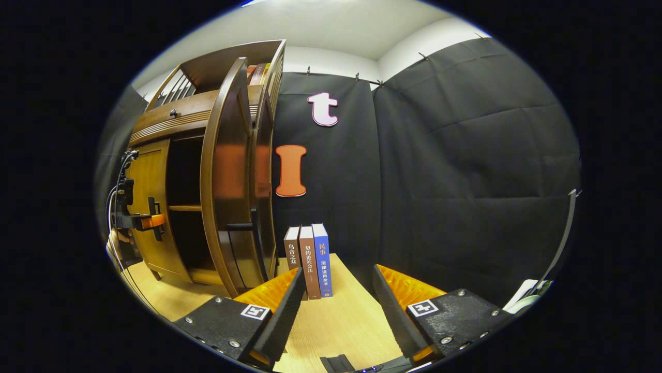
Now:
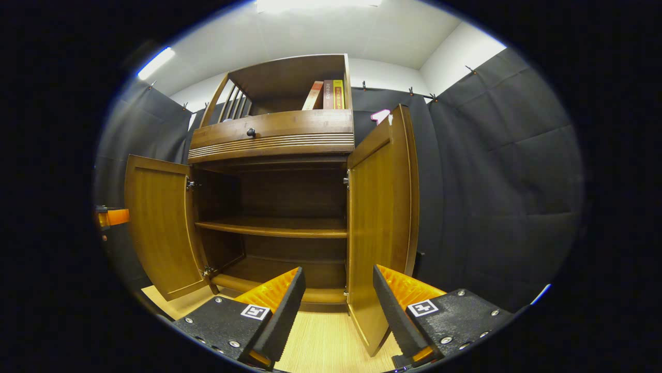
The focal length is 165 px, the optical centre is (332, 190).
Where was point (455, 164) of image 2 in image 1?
[395, 146]
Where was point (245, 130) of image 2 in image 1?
[170, 111]
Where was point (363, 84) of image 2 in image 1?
[307, 69]
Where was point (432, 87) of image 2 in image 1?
[384, 75]
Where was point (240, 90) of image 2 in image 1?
[186, 78]
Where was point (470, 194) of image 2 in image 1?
[411, 176]
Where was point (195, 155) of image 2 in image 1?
[134, 138]
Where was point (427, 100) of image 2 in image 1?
[373, 86]
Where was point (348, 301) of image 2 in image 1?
hidden
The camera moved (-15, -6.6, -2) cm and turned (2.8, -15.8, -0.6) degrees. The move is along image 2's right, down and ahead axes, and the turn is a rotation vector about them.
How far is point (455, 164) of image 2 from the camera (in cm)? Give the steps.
In image 1: (395, 146)
Lens distortion: too large to triangulate
Estimated depth ≈ 79.5 cm
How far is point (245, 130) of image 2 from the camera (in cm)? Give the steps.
In image 1: (170, 111)
Lens distortion: too large to triangulate
Estimated depth ≈ 42.9 cm
